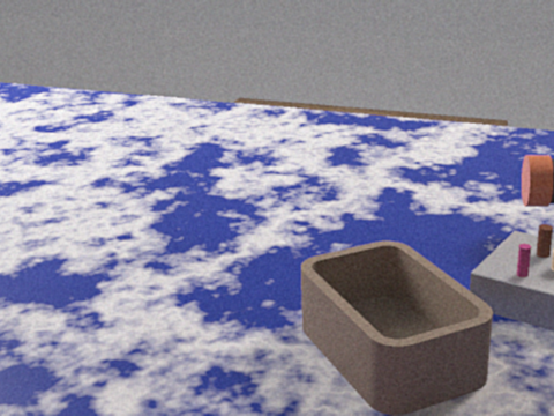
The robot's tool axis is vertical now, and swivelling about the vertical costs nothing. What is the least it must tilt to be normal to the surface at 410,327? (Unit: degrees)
0 degrees
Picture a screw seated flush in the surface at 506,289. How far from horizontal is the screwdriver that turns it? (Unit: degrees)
1 degree
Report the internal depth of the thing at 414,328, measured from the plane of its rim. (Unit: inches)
1.1in
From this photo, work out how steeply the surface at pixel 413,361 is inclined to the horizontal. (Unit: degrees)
90 degrees
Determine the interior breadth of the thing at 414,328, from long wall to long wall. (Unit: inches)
1.9in
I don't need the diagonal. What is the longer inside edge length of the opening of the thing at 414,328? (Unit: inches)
3.1in
